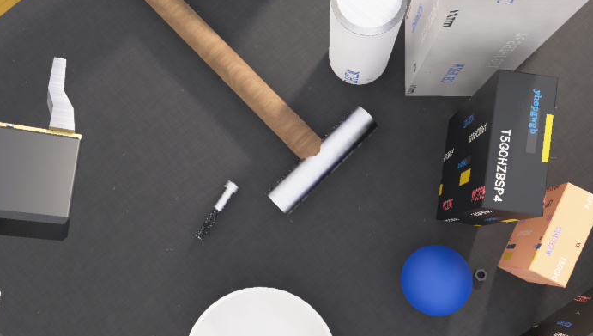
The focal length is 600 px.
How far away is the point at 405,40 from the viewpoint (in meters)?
0.545

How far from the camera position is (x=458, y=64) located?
1.471 feet

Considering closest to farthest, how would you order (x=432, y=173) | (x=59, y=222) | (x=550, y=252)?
1. (x=59, y=222)
2. (x=550, y=252)
3. (x=432, y=173)

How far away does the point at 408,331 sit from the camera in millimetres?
514

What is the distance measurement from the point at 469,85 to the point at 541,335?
209 mm

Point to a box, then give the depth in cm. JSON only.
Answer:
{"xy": [552, 236], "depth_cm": 43.9}

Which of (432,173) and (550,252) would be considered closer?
(550,252)

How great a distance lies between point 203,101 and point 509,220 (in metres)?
0.282

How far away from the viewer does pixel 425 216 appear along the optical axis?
526mm

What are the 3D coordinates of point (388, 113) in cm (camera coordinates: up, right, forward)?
(4.8, 8.2, 54.0)

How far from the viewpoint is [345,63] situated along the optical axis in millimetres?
490

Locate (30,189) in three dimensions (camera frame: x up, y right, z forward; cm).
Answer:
(-1.3, -16.5, 37.5)

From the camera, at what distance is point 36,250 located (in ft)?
1.765

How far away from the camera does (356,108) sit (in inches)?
20.50

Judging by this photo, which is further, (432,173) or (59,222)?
(432,173)

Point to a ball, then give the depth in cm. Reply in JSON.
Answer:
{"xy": [436, 280], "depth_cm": 46.4}

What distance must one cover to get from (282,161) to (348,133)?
0.218ft

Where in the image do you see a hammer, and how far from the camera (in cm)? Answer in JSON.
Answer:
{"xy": [257, 94], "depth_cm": 52.2}

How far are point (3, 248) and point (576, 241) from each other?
1.563ft

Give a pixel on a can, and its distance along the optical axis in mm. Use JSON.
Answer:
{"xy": [365, 21], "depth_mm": 413}

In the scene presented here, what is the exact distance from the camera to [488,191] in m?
0.373
